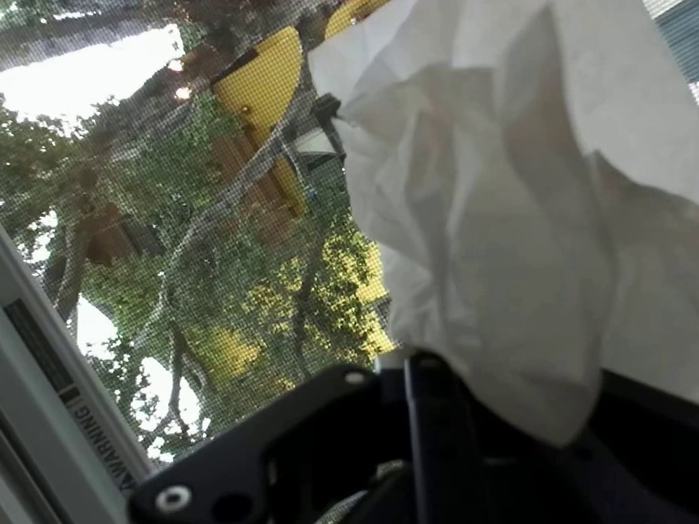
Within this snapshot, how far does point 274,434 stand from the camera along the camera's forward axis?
9.6cm

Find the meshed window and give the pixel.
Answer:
[216,240]

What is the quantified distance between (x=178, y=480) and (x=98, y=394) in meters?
0.168

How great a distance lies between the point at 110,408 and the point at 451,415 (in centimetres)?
18.4

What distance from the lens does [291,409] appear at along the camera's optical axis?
0.340 ft

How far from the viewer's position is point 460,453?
87mm

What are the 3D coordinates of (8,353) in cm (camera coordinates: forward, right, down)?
(21.3, -13.8, 3.7)

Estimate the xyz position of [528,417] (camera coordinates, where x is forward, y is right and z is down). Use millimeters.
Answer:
(101, 33, 29)

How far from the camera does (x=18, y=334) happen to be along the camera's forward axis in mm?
223

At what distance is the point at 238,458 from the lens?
89mm

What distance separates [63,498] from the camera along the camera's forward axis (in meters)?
0.209

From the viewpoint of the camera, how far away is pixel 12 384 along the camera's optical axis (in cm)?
21.0

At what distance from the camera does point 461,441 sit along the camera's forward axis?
0.090 meters

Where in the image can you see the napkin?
[487,218]
